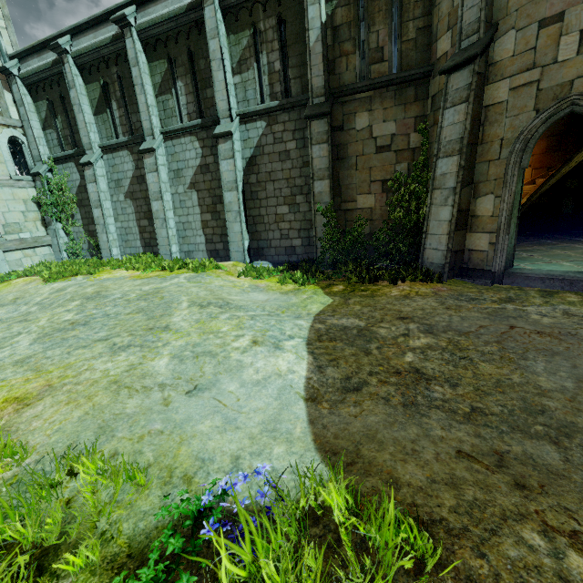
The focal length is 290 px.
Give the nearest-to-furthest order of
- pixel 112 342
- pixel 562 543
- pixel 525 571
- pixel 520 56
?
pixel 525 571
pixel 562 543
pixel 112 342
pixel 520 56

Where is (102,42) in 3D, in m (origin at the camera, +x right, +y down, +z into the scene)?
(-7.65, -10.09, 11.80)

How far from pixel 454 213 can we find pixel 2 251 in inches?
735

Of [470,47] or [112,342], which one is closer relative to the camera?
[112,342]

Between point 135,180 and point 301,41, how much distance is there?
8986 mm

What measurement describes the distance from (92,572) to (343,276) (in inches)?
316

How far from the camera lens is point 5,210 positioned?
14031 mm

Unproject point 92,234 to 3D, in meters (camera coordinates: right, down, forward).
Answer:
(-10.32, -2.95, 15.11)

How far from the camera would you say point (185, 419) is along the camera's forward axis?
3148 millimetres

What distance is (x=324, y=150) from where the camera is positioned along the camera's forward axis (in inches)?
384

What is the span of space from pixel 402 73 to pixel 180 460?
1115 centimetres

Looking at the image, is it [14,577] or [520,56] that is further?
[520,56]

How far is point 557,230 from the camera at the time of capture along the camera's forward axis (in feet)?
44.3

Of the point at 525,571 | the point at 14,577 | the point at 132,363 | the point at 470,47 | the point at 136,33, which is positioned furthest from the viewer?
the point at 136,33

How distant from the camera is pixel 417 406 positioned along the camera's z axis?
127 inches

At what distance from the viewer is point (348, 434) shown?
9.47 ft

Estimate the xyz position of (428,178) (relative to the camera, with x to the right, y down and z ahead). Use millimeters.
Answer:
(4255, -3492, 9047)

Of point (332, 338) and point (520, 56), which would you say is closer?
point (332, 338)

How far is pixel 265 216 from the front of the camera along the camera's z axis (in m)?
11.5

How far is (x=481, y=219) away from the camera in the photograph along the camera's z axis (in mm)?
7664

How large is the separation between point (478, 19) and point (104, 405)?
1056 cm

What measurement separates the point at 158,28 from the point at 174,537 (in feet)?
50.1

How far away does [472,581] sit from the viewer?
158cm
